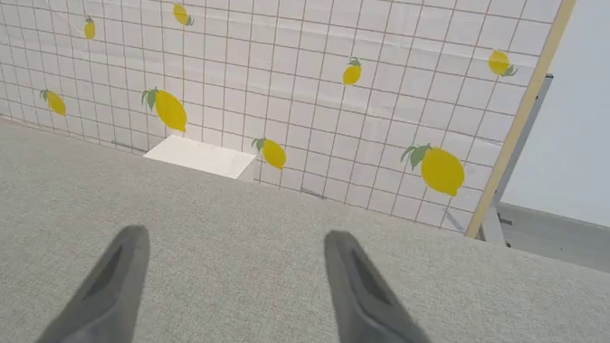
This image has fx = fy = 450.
front-most of the spot at <547, 206>, the spot at <480, 79>:
spot at <480, 79>
the spot at <370, 283> camera distance (inches):
4
3D dist the spot at <64, 10> to the spot at <490, 140> (inches):
37
